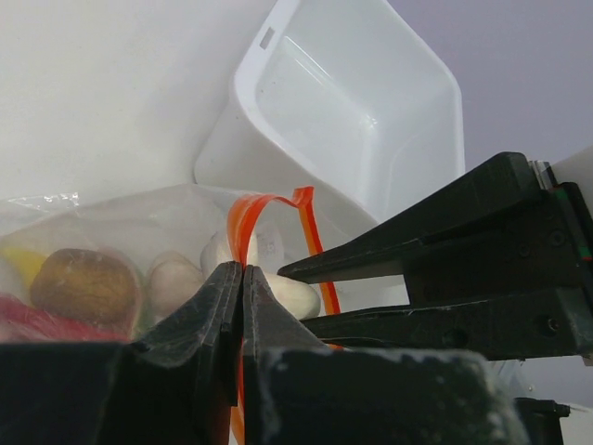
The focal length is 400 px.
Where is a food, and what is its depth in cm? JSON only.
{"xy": [84, 289], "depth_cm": 28.9}
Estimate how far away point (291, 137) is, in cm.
56.7
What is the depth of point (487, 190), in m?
0.16
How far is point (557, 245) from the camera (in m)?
0.15
